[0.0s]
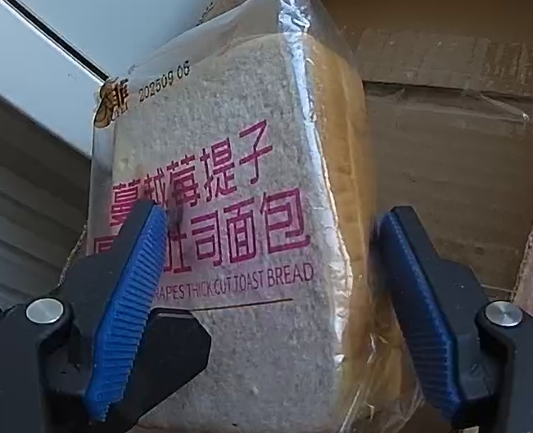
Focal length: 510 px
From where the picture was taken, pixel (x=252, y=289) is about 10.9 cm away.
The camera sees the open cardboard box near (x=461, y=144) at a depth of 19.6 cm.
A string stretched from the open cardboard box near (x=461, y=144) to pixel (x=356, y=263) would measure 12.1 cm.
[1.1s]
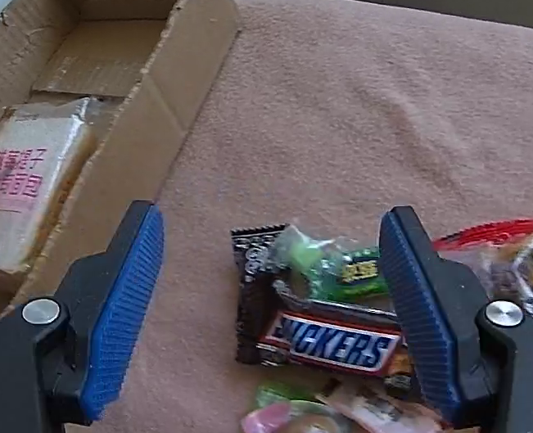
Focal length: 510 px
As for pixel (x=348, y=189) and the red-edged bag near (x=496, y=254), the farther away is pixel (x=348, y=189).
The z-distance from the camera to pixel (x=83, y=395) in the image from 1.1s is 7.2 cm.
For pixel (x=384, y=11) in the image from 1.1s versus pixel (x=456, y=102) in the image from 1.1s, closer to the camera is pixel (x=456, y=102) in the image from 1.1s.
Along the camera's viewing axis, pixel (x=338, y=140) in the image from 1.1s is 25.7 cm out.
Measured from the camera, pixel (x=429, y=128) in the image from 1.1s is 24.2 cm away.
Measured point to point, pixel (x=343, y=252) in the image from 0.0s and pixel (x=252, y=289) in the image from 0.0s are 2.2 cm apart.
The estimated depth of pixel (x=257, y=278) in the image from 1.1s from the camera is 22.7 cm.
